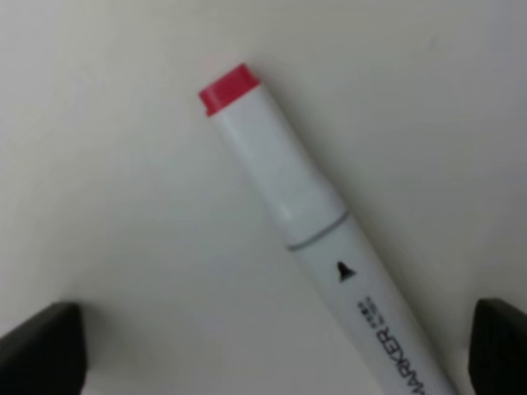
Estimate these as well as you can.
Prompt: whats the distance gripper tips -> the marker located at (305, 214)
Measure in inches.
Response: Approximately 1.3 inches.

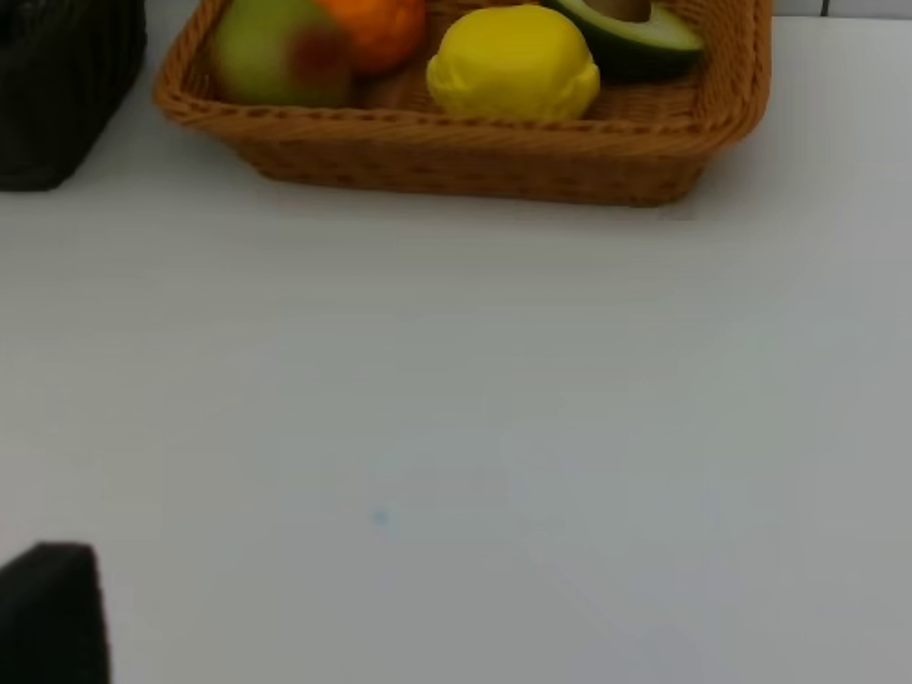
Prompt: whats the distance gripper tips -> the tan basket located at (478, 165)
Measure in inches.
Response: Approximately 16.9 inches.

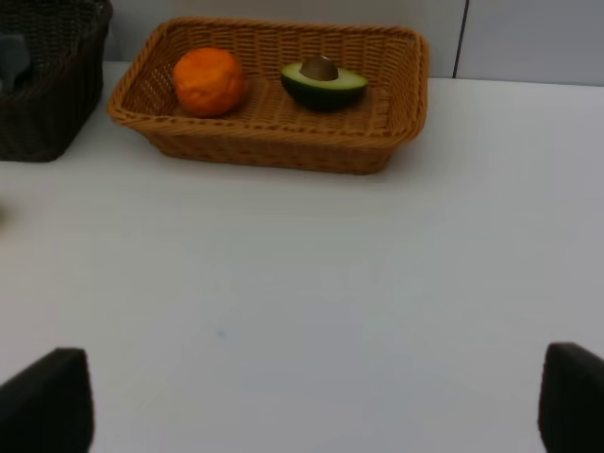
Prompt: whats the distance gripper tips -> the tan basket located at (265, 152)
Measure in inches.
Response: Approximately 17.0 inches.

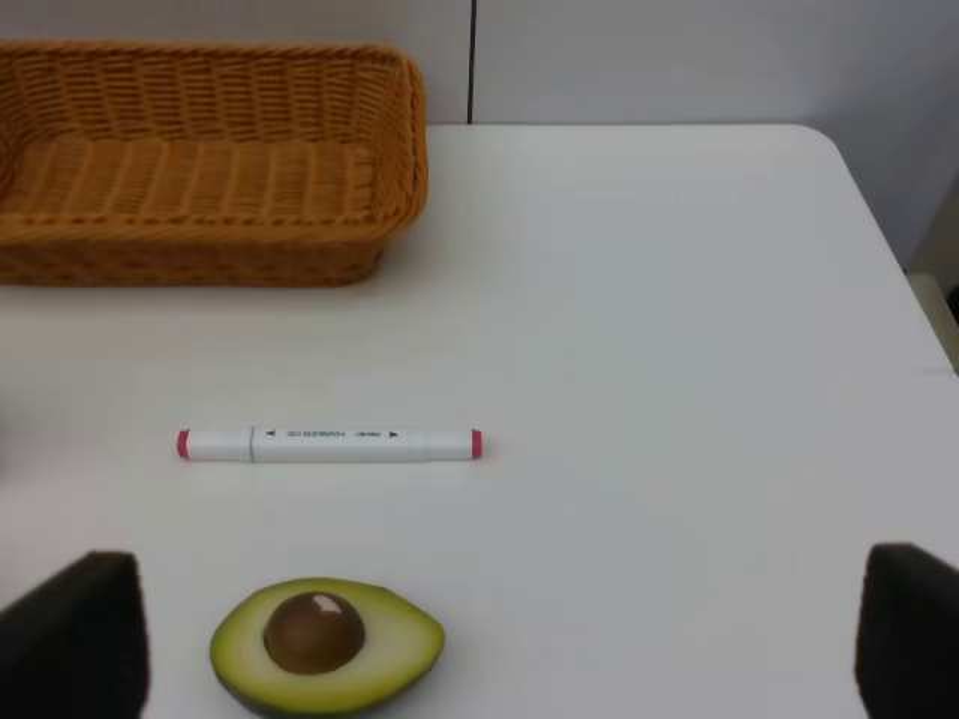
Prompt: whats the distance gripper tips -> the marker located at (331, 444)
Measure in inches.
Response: Approximately 13.5 inches.

